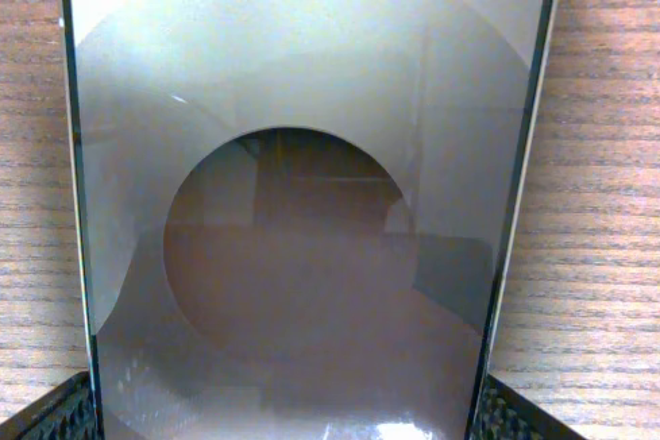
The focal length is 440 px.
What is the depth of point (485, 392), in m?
0.091
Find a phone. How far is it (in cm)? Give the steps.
Location: (300, 130)
Opposite edges: (80, 242), (510, 242)
Apparent span = 510 - 80 = 430 px
True span ≈ 8.4 cm
Distance from the camera = focal length * true span / apparent span = 440 * 8.4 / 430 = 8.6 cm
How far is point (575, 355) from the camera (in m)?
0.092
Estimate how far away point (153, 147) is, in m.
0.082
